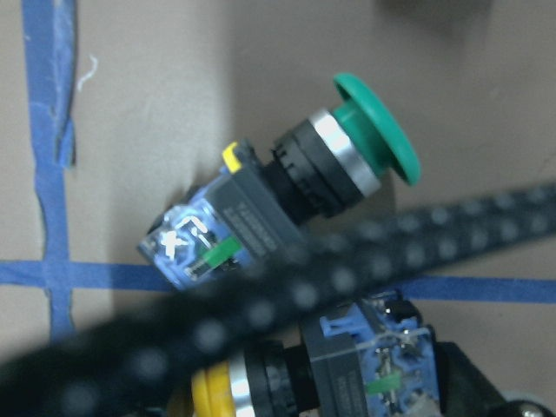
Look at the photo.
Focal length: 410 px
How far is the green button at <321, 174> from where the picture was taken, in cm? ~11.7 cm
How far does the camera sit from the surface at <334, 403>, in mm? ~112 mm
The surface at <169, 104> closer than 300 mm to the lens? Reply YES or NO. YES
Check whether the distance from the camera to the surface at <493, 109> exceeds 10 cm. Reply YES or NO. YES
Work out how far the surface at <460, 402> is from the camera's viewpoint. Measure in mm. ~113 mm
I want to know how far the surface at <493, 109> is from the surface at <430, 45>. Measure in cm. ~3.3 cm
